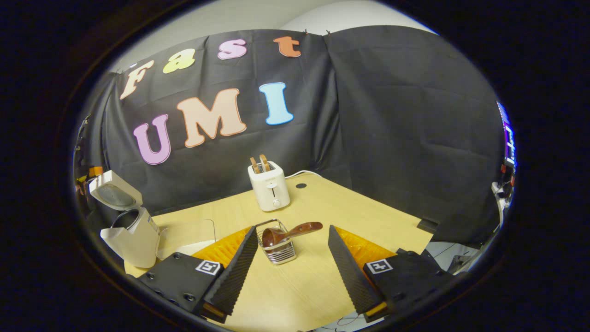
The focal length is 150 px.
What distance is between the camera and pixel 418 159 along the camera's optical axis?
64.7 cm

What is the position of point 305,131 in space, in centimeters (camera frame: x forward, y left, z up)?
(89.1, -7.1, 27.6)

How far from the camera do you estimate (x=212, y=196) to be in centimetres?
78.2

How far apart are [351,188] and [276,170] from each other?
752 mm

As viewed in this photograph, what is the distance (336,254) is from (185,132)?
34.85 inches

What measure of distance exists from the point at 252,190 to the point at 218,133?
0.41 meters

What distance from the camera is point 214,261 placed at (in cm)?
7.2

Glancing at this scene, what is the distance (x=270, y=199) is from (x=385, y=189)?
2.546 feet

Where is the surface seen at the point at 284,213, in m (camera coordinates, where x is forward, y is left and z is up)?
(0.537, 0.037, -0.185)

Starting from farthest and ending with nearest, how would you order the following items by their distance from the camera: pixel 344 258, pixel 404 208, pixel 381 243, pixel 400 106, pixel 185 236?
pixel 404 208
pixel 400 106
pixel 185 236
pixel 381 243
pixel 344 258

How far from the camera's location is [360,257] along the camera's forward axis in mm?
80

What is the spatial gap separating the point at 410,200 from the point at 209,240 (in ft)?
3.62

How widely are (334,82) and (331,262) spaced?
3.957 feet

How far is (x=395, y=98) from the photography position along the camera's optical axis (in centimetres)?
64.8

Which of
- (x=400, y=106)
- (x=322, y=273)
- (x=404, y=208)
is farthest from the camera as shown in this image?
(x=404, y=208)

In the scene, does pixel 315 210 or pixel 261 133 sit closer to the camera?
pixel 315 210

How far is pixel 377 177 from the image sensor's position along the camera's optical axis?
2.915ft

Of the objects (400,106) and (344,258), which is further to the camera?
(400,106)

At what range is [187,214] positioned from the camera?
57.7 centimetres

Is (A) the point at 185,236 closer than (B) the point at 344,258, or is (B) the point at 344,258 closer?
(B) the point at 344,258

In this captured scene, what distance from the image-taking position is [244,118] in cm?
76.7

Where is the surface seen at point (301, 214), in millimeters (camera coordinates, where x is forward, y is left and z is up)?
(514, -24, -183)

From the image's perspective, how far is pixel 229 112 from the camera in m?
0.72
